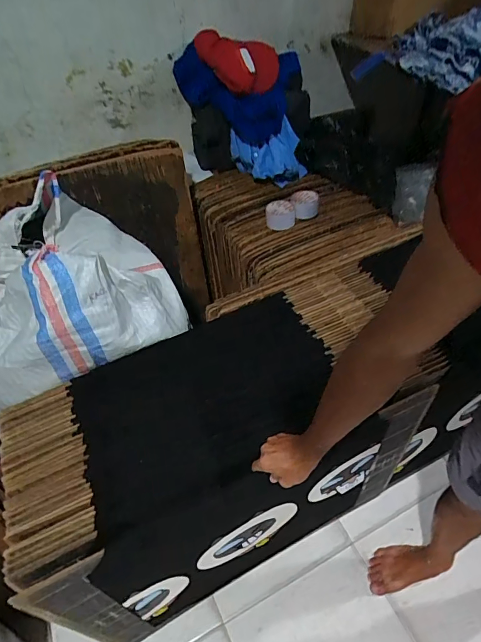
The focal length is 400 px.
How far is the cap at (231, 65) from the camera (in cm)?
108.4
